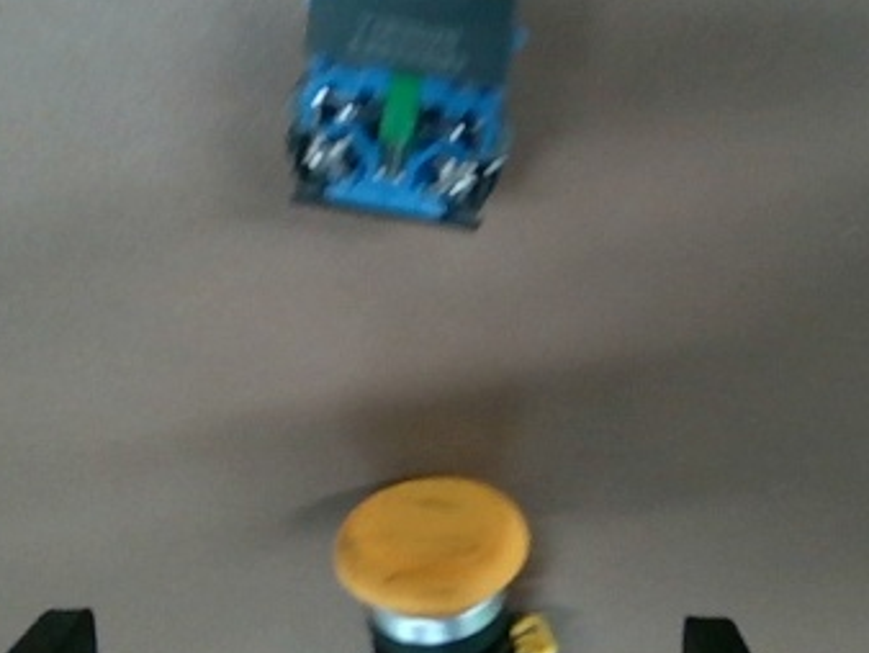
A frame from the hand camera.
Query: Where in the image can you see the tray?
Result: can't see any tray
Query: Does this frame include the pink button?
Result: nope
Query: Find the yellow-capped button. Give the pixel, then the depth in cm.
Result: <435, 649>, 19.5 cm
